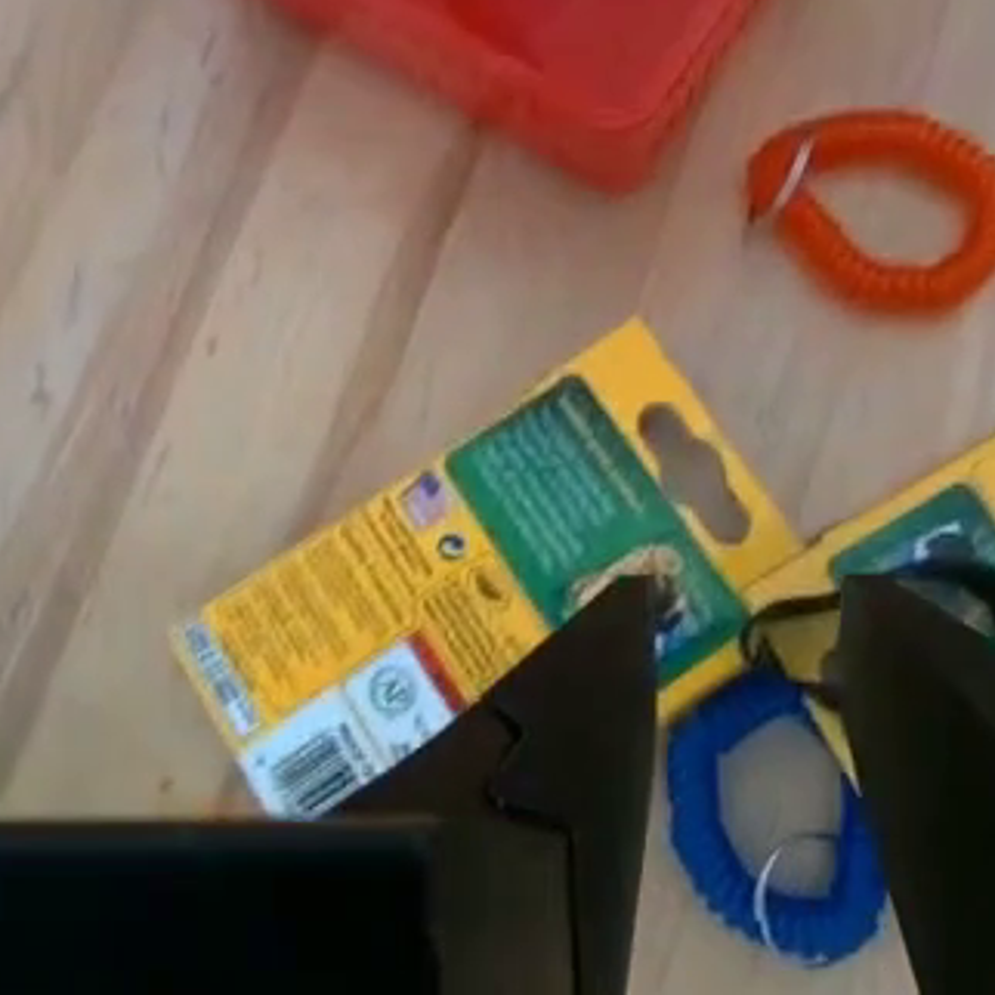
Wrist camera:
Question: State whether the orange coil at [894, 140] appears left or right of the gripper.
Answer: right

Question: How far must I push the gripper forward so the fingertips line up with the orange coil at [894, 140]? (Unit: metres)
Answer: 0.136 m

